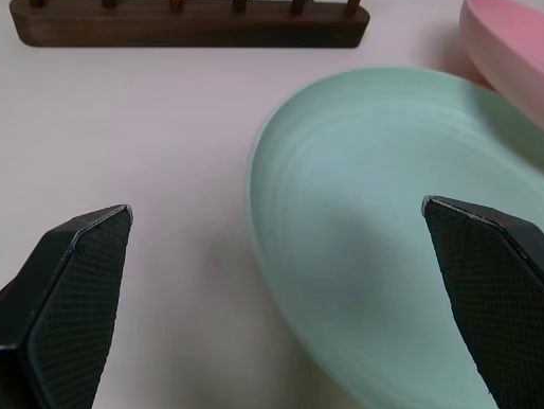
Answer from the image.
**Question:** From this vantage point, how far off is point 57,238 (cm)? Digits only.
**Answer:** 7.0

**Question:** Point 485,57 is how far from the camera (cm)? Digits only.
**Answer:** 22.8

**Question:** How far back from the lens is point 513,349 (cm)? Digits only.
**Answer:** 7.3

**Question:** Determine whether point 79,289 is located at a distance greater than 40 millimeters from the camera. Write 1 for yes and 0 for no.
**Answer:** 1

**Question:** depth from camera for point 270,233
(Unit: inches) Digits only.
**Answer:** 6.9

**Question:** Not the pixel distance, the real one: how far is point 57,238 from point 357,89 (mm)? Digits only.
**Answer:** 191

